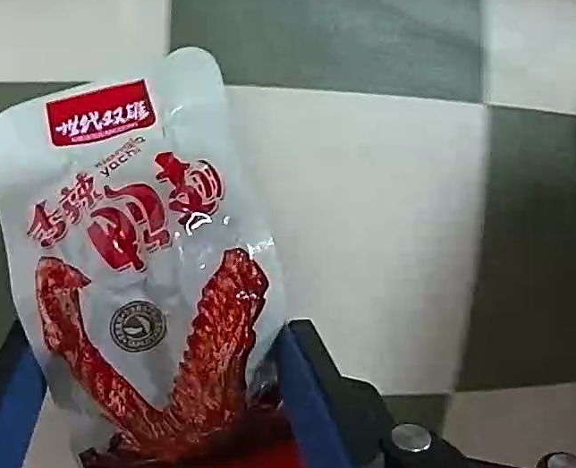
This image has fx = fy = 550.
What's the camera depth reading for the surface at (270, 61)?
11.4cm.

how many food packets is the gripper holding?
just one

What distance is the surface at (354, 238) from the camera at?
12.1cm.

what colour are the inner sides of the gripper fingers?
they're blue.

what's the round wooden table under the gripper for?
there's no wooden table, just a checkered surface

